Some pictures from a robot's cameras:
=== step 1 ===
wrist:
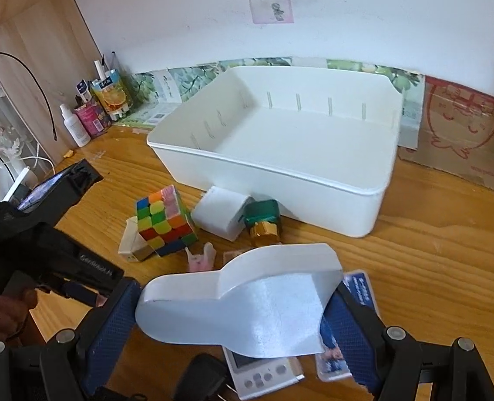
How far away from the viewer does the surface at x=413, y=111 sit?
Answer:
34.6 cm
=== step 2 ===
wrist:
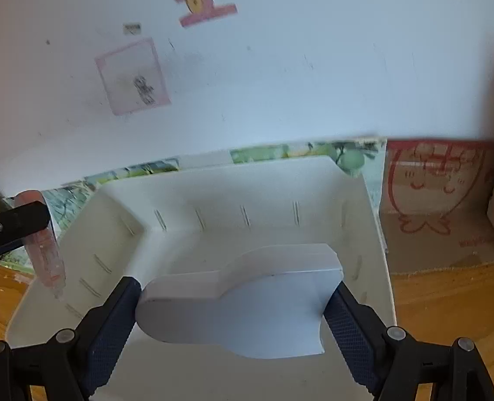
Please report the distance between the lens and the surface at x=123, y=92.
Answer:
24.2 cm
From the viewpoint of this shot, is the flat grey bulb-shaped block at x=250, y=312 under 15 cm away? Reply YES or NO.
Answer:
YES
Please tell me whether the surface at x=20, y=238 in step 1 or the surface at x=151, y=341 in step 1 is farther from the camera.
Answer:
the surface at x=151, y=341 in step 1
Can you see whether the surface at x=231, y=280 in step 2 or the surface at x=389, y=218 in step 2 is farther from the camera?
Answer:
the surface at x=389, y=218 in step 2
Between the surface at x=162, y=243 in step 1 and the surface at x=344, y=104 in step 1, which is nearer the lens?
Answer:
the surface at x=162, y=243 in step 1
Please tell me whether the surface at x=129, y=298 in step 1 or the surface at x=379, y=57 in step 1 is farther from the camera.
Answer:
the surface at x=379, y=57 in step 1
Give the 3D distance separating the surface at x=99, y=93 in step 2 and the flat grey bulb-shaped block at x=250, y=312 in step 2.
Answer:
26.9 cm
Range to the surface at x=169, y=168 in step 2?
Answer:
29.7 cm
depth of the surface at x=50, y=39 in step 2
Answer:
20.0 cm
